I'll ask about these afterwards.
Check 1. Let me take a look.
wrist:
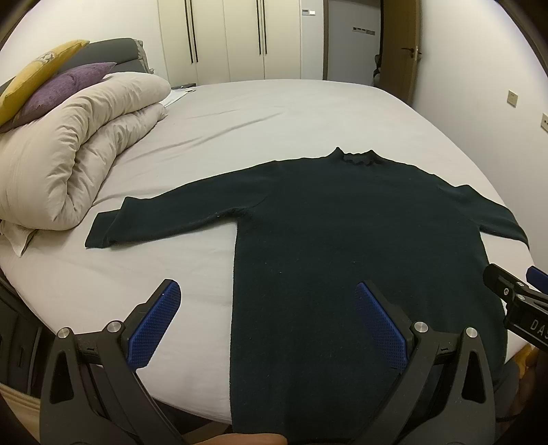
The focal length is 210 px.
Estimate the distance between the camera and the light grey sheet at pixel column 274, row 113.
75.1 cm
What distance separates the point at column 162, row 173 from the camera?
49.6 cm
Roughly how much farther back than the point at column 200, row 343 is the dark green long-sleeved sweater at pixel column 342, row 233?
9.4 cm
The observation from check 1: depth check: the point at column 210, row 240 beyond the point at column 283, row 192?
No
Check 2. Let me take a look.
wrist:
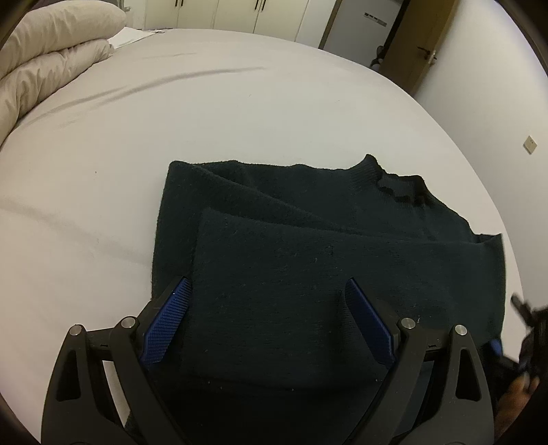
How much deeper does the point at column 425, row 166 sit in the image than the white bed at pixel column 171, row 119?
12.6 cm
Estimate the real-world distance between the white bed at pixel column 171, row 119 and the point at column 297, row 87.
32.7 cm
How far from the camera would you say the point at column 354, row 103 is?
46.8 cm
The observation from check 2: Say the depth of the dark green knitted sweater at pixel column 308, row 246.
15.5 cm
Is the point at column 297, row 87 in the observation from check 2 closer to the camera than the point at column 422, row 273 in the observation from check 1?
No
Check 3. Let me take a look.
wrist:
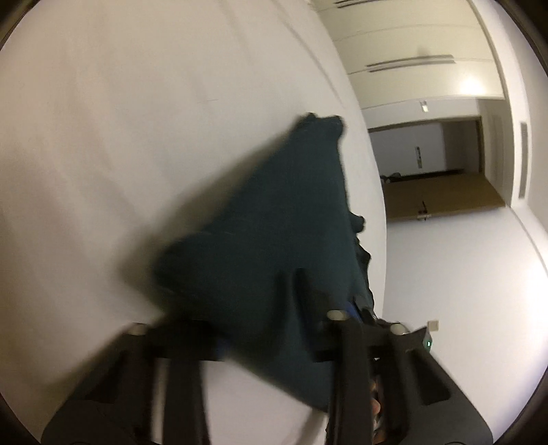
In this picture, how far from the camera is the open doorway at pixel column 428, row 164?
299.6 cm
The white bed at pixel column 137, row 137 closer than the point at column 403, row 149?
Yes
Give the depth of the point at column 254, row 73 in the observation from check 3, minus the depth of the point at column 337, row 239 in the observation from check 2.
2.5 cm
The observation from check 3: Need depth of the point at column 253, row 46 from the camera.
19.4 cm
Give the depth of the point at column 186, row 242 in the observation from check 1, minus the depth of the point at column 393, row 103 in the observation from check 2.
-29.8 cm
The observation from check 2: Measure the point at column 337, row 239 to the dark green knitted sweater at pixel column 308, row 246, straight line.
2.8 cm
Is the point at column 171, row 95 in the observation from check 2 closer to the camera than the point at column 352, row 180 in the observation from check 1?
Yes
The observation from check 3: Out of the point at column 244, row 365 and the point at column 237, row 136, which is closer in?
The point at column 244, row 365
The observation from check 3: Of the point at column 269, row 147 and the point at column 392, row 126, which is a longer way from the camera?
The point at column 392, row 126
